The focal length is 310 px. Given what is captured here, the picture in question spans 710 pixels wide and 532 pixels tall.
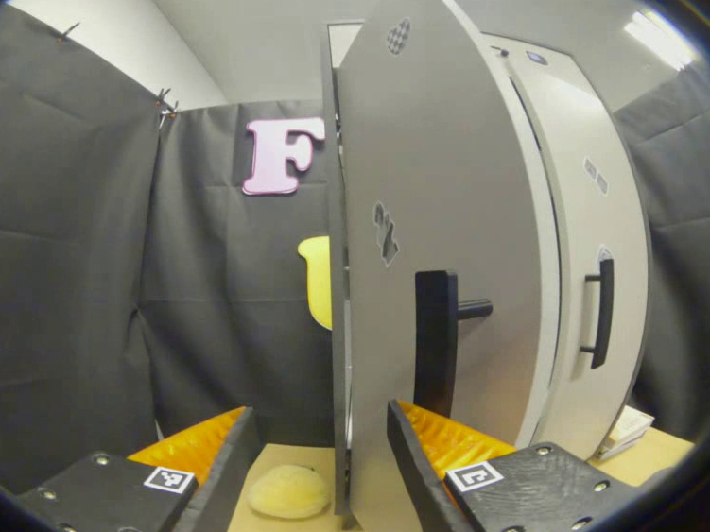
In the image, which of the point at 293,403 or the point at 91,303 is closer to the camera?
the point at 91,303

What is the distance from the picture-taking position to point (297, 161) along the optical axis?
1.004 meters

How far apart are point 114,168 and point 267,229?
578mm

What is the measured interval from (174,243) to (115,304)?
1.027 feet

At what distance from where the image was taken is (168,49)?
1.361 m

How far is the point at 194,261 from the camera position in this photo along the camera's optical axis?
2.909ft

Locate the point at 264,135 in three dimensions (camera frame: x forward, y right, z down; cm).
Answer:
(100.0, -33.0, -55.7)

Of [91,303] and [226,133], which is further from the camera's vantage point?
[226,133]

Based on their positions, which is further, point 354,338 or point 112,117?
point 112,117

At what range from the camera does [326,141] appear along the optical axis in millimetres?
384

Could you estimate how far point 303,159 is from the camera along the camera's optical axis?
3.308 ft

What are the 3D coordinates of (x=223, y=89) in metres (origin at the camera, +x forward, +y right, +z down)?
(2.431, -1.316, -2.104)

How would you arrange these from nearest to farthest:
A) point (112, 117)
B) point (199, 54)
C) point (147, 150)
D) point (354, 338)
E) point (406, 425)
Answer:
point (406, 425), point (354, 338), point (112, 117), point (147, 150), point (199, 54)

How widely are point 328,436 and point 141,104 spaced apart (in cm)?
155.4

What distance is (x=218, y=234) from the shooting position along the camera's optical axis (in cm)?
91.6

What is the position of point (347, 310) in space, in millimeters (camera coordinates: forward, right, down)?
(380, -9, 64)

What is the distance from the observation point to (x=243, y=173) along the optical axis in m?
0.965

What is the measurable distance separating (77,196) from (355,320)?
0.826 meters

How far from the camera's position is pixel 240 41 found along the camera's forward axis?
1.760 meters

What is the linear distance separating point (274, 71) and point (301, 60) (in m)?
0.306

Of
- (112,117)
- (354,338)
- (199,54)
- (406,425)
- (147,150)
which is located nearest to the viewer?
(406,425)

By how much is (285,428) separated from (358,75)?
110.4 cm

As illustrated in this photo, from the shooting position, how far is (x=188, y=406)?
32.38 inches
